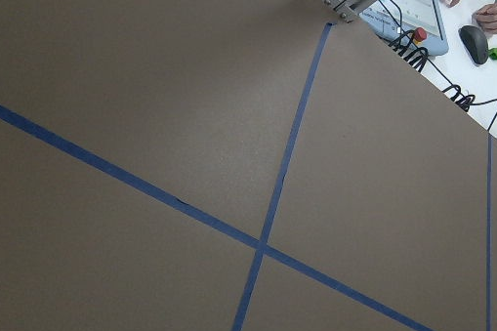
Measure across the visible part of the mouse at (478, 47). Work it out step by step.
Physical size: about 10.4 cm
Edge pixels: (467, 25), (485, 62)
Apparent size = sqrt((485 - 467)^2 + (62 - 25)^2) = 41 px
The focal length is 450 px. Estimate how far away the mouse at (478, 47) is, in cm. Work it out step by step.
Depth = focal length * physical size / apparent size = 450 * 10.4 / 41 = 114.1 cm
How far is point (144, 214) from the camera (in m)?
0.402
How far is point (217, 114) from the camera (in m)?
0.487
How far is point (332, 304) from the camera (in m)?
0.494
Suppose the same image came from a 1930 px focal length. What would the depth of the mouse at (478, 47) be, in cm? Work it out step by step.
Depth = focal length * physical size / apparent size = 1930 * 10.4 / 41 = 489.6 cm
